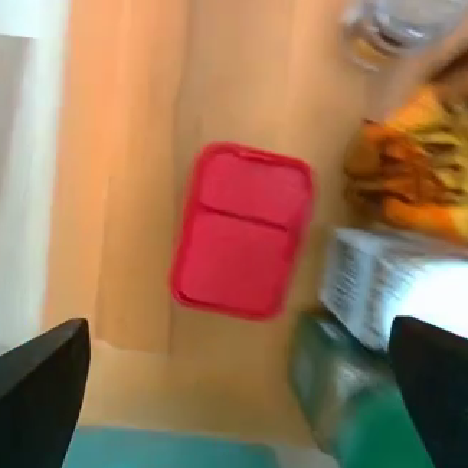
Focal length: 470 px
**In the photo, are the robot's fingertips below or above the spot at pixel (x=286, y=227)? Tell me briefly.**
In the photo, the robot's fingertips are below the spot at pixel (x=286, y=227).

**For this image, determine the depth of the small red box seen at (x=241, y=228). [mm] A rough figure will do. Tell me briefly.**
177 mm.

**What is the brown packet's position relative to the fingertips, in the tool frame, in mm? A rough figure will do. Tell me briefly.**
Roughly 91 mm right, 27 mm up and 89 mm forward.

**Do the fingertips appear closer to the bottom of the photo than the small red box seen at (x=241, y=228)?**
Yes.

